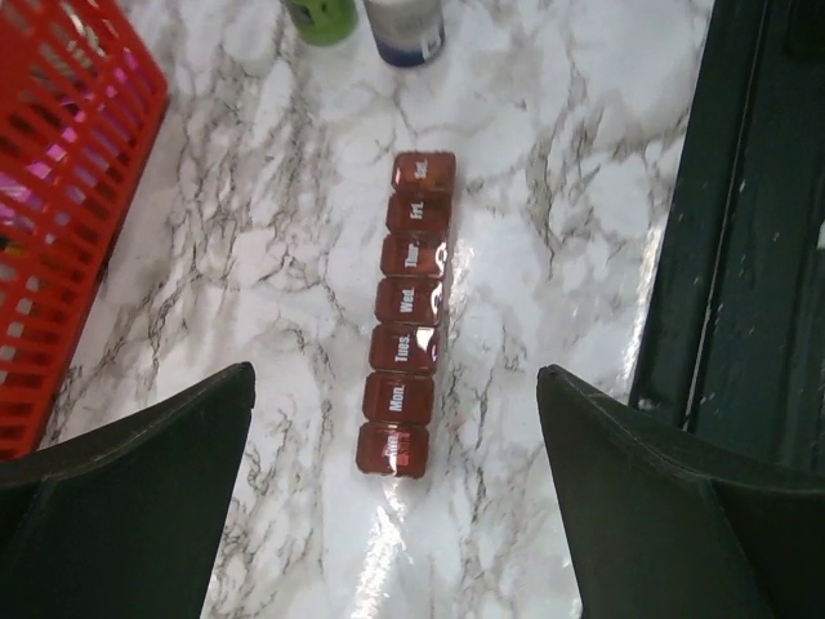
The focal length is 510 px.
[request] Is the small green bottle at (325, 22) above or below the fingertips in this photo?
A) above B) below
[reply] A) above
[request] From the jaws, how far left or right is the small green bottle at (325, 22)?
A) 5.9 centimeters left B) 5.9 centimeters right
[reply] A) 5.9 centimeters left
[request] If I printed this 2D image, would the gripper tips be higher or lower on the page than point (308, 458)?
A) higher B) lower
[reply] A) higher
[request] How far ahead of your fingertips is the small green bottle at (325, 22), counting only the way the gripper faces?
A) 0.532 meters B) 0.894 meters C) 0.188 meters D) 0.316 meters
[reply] D) 0.316 meters
